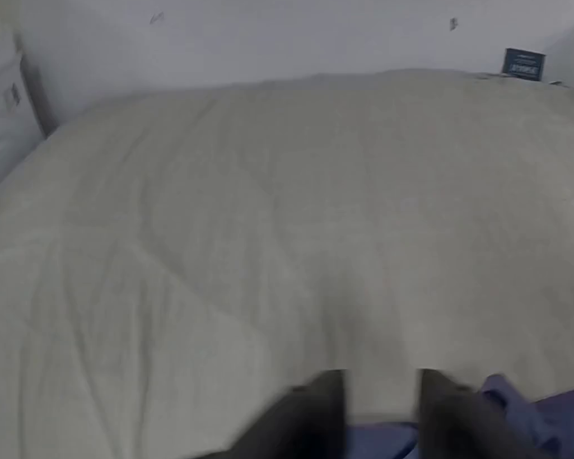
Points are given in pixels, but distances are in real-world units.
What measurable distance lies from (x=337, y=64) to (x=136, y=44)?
72.1cm

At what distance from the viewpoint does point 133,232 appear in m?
0.461

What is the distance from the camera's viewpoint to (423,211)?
0.405m

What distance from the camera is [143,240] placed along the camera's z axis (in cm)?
44.3

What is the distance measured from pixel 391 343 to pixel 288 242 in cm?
17.9

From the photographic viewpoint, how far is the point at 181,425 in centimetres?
25.8

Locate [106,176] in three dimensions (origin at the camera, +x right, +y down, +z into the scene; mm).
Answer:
(-383, -107, 604)

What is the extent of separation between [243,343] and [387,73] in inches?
35.89

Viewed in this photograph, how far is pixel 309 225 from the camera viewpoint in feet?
1.361

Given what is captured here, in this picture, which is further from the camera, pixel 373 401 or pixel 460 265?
pixel 460 265

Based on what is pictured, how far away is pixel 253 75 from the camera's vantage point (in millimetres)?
1013

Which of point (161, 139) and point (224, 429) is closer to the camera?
point (224, 429)

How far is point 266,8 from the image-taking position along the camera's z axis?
0.859m

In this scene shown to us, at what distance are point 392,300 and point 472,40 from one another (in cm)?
102.2

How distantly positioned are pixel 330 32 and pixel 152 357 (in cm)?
99.0

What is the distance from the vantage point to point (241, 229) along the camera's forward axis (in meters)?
0.428

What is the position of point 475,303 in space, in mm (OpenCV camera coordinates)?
(200, 83, 294)

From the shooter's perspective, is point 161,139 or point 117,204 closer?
point 117,204

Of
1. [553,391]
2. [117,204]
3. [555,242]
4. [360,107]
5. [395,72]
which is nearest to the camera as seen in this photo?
[553,391]

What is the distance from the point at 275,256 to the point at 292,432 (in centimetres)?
31.7

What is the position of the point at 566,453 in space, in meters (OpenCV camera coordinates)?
(0.225, 0.205, 0.152)

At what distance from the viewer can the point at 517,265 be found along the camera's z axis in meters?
0.315

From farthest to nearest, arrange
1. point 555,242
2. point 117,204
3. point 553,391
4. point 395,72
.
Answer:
point 395,72 > point 117,204 > point 555,242 > point 553,391
